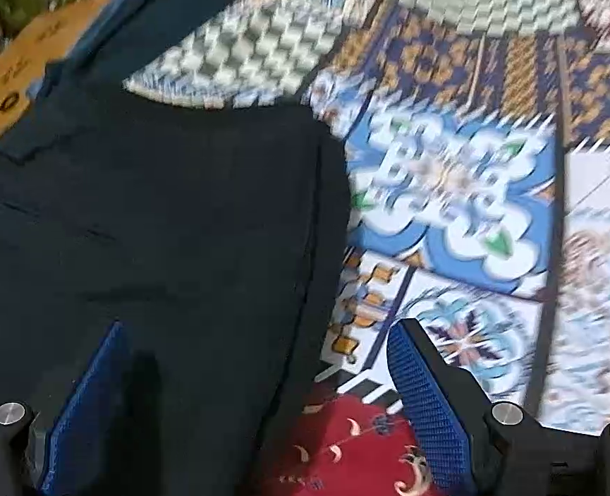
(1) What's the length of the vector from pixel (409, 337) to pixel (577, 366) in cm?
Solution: 10.1
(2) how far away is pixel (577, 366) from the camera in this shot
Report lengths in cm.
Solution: 15.0
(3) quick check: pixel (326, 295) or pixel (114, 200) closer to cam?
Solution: pixel (326, 295)
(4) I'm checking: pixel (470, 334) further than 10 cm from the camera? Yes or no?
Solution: Yes.
